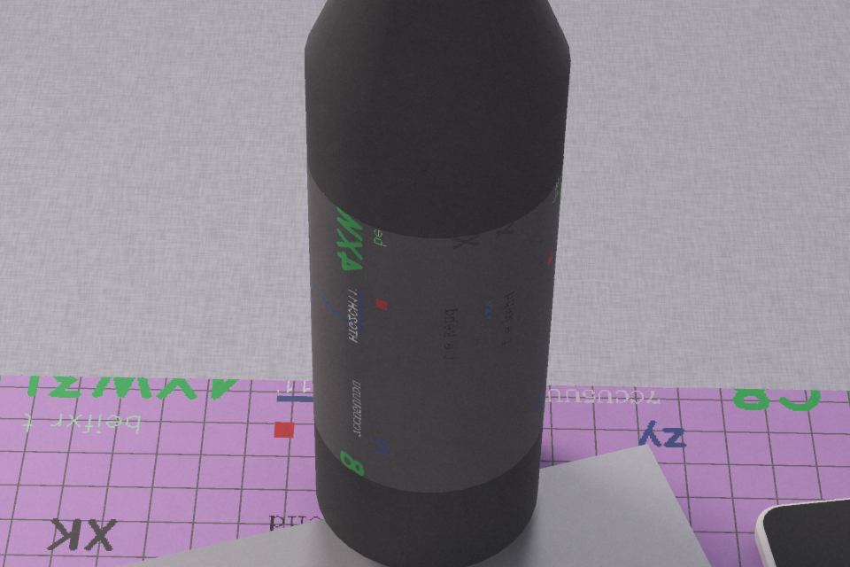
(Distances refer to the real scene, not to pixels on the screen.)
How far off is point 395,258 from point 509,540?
14.4 centimetres

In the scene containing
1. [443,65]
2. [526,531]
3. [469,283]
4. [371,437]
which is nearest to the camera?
[443,65]

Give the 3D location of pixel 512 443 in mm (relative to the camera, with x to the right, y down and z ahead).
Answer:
(28, 51, 719)

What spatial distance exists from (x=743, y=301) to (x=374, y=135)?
5.234 feet

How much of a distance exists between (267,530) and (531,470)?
0.300 feet

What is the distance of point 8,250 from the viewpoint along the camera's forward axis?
7.283 ft

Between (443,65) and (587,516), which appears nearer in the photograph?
(443,65)

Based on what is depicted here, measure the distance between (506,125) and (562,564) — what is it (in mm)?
189

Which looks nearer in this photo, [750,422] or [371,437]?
[371,437]

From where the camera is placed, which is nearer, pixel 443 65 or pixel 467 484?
pixel 443 65

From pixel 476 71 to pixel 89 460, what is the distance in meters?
0.243

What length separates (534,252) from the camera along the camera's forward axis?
66.6cm

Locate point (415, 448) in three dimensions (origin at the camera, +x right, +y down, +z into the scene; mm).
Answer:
(-3, 51, 705)

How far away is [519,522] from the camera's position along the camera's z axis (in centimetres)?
75.4

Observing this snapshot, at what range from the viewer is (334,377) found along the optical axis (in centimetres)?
70.4

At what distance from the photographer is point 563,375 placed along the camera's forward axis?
211.0cm

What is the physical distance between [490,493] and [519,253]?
0.338 ft

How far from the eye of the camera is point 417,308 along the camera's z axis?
663mm

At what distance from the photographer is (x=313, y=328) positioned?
70.8 centimetres

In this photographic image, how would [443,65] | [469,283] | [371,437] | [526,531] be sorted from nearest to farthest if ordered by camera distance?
1. [443,65]
2. [469,283]
3. [371,437]
4. [526,531]

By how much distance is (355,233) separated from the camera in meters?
0.652

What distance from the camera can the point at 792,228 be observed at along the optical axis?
2261 mm

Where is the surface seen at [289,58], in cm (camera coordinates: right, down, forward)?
(-14.6, -24.3, 244.4)
